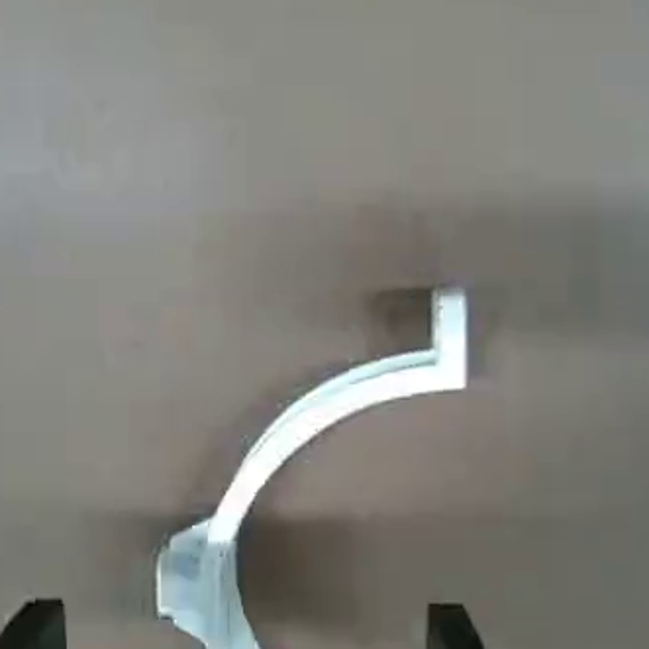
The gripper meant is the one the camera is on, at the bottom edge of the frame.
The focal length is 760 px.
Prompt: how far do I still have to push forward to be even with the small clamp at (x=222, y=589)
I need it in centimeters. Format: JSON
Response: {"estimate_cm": 3.1}

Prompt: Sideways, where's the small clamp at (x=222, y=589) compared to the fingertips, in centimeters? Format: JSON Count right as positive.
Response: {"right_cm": -0.9}

